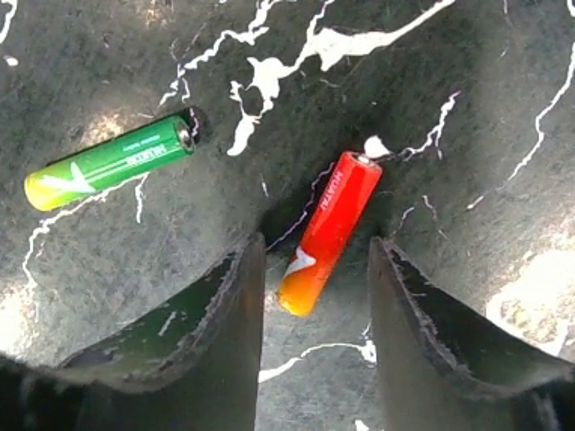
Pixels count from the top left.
| width of the green battery at pixel x=157, y=143 in scene | 1.0 centimetres |
| the green battery at pixel x=157, y=143 maximum length | 4.4 centimetres |
| the green battery at pixel x=157, y=143 depth from viewpoint | 13.8 centimetres |
| the red-orange battery at pixel x=354, y=177 depth (from camera) | 14.0 centimetres |
